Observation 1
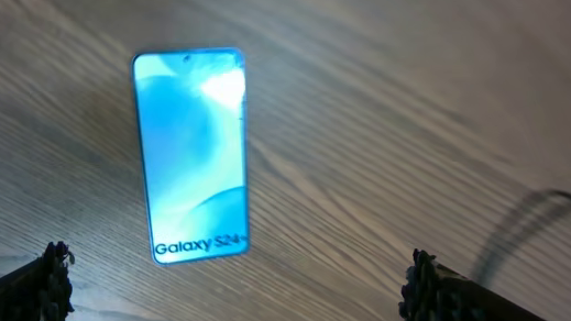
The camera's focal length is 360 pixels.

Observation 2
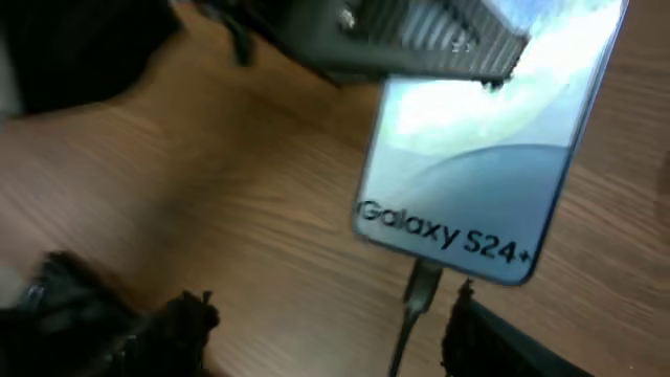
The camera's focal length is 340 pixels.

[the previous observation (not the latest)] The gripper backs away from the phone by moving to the right.
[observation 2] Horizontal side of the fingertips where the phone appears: right
